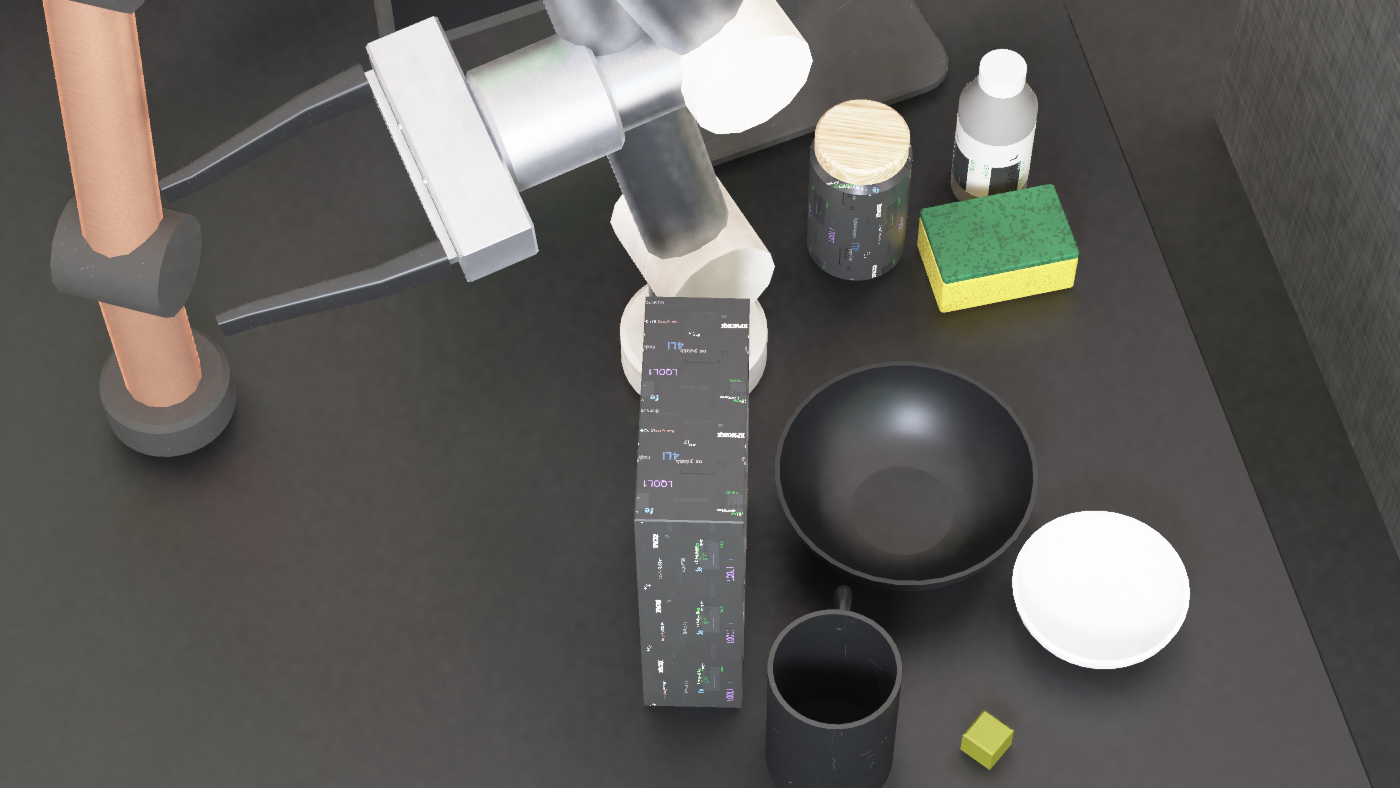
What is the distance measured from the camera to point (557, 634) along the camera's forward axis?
5.629 feet

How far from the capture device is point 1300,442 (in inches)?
98.72

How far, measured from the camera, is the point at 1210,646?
170.8 cm

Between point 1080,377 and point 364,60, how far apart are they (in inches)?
21.61

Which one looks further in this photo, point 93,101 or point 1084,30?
point 1084,30

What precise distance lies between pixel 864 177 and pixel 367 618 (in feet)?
1.351

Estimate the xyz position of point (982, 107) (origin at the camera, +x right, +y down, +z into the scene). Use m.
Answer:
(0.182, -0.184, 1.814)

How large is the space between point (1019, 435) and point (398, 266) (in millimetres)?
448

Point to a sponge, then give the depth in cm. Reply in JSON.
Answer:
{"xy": [997, 248], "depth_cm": 182.4}

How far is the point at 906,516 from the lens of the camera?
1.755 metres

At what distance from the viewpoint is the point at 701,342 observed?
5.149ft

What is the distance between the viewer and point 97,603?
5.676 feet

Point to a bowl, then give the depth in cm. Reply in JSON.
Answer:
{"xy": [906, 475], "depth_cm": 177.1}

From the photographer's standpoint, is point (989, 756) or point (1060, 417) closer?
point (989, 756)

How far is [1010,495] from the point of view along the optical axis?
1738mm

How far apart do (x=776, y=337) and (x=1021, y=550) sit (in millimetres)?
234

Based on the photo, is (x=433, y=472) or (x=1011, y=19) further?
(x=1011, y=19)

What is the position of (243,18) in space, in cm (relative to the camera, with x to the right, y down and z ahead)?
(-32.2, -26.5, 198.8)

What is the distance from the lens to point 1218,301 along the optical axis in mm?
2592
